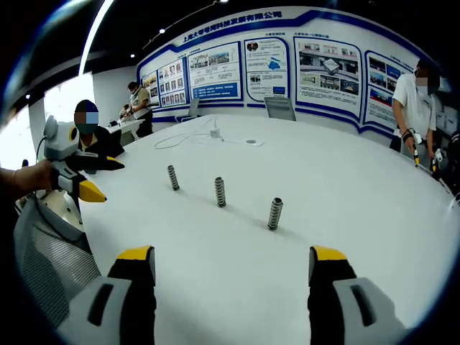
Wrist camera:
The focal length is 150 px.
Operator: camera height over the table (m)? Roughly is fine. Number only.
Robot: 0.19
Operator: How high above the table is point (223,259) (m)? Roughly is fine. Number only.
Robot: 0.00
